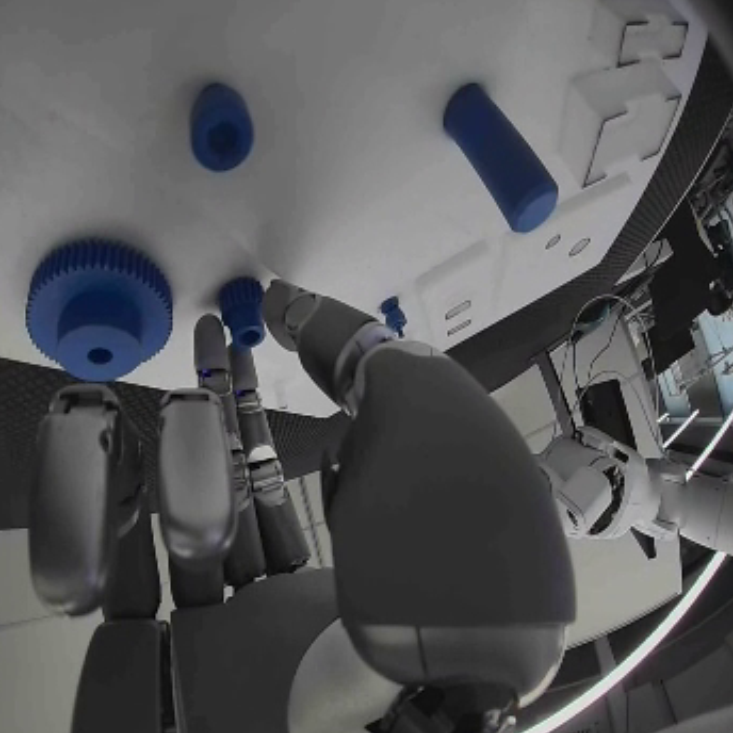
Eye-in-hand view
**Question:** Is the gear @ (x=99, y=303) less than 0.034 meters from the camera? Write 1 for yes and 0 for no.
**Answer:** 0

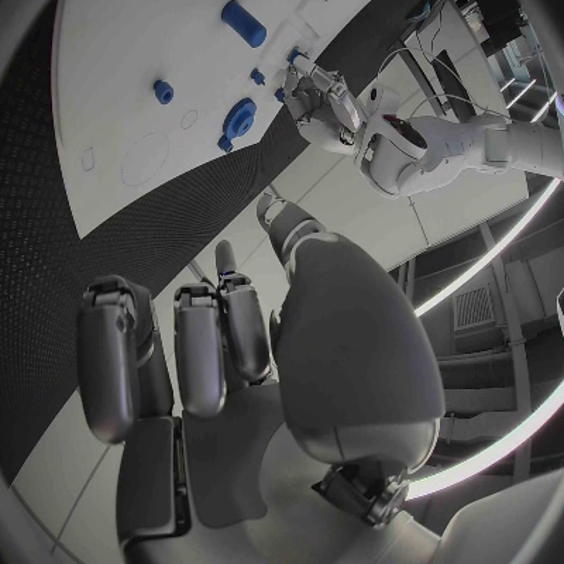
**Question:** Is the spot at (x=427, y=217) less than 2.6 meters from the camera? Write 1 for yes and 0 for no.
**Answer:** 1

